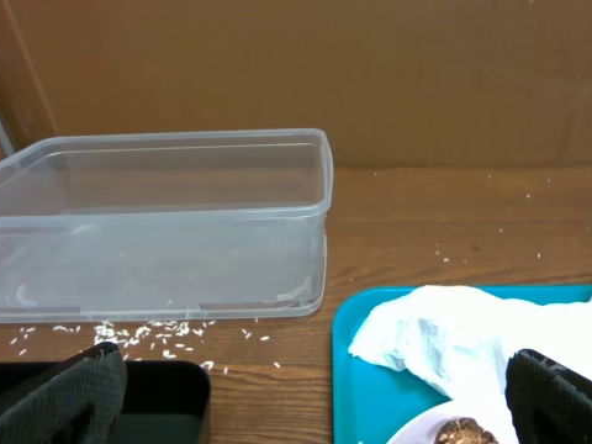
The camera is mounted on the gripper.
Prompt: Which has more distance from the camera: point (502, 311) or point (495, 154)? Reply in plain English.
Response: Depth comparison of point (495, 154) and point (502, 311): the farther is point (495, 154).

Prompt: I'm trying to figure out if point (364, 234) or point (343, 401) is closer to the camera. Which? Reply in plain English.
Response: For point (364, 234) versus point (343, 401), closer to the camera is point (343, 401).

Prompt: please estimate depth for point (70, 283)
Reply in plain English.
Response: Relative to the camera, point (70, 283) sits at a depth of 13.3 inches.

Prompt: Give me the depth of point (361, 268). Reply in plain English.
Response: Relative to the camera, point (361, 268) sits at a depth of 15.5 inches.

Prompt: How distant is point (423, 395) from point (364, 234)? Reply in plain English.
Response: The direct distance between point (364, 234) and point (423, 395) works out to 8.2 inches.

